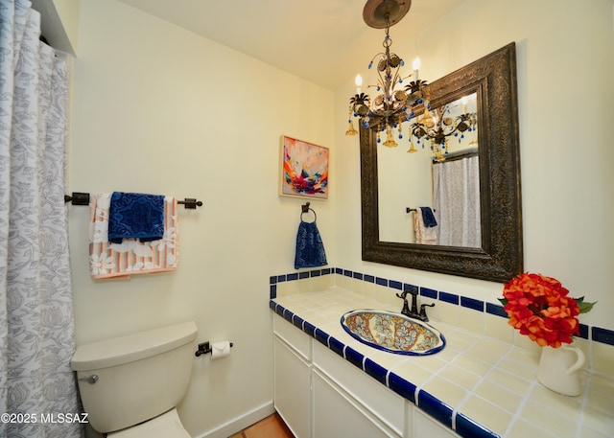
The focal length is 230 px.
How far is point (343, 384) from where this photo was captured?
3.23 ft

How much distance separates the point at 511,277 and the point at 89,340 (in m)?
1.86

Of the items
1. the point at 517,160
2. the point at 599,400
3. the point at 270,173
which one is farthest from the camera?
the point at 270,173

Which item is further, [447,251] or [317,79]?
[317,79]

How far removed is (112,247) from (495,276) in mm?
1706

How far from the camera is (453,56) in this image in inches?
45.9

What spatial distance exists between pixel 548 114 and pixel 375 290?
1.20 meters

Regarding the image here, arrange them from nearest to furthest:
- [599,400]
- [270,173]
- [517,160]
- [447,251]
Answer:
[599,400] → [517,160] → [447,251] → [270,173]

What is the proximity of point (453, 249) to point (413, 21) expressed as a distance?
48.9 inches

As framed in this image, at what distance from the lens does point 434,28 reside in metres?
1.23

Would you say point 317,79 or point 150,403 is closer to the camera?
point 150,403

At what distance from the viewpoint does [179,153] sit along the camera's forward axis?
4.06 feet

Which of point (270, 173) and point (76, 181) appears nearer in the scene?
point (76, 181)

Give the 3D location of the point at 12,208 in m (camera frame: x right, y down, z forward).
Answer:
(-0.97, -0.03, 0.74)

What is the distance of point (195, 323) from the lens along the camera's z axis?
1.25m

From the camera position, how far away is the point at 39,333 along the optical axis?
0.79 m

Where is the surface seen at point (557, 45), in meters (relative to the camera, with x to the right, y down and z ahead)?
(0.96, -0.66, 0.86)

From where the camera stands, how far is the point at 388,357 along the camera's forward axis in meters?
0.88

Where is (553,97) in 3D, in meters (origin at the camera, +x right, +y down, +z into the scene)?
(0.95, -0.47, 0.87)

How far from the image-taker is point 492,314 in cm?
102

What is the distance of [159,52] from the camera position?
121 centimetres

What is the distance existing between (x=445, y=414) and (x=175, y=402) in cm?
116

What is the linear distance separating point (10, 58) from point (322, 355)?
155cm
